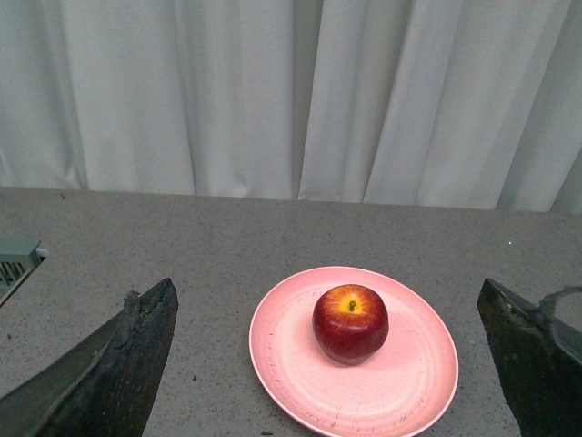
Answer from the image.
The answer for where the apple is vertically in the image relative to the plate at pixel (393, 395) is up.
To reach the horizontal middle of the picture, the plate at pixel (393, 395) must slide left.
